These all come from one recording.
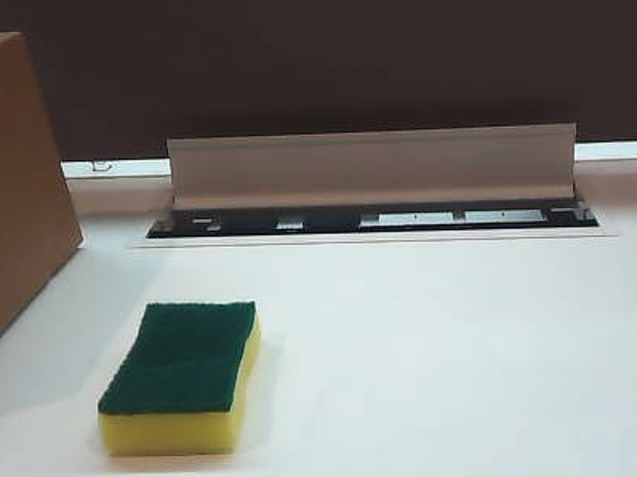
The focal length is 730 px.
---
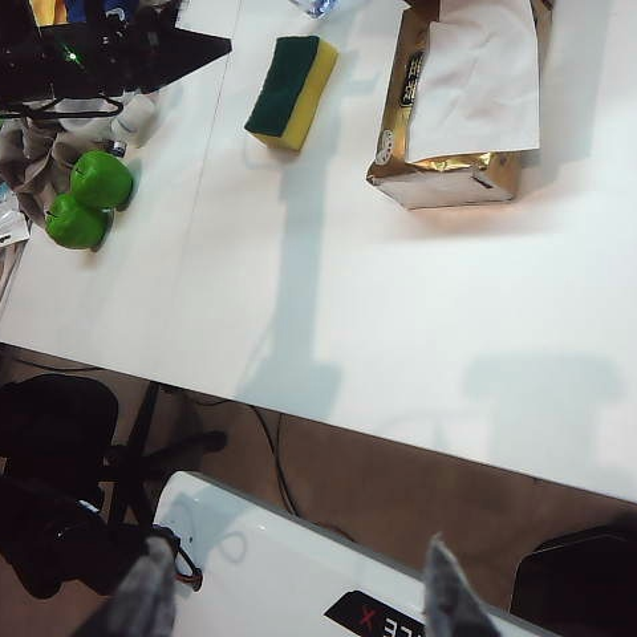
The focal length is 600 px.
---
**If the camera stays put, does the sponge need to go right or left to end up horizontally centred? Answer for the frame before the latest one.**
Right.

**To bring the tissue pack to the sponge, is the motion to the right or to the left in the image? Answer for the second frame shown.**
Left.

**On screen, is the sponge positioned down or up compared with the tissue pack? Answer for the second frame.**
Up.

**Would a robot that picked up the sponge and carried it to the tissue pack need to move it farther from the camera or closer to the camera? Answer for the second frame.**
Closer.

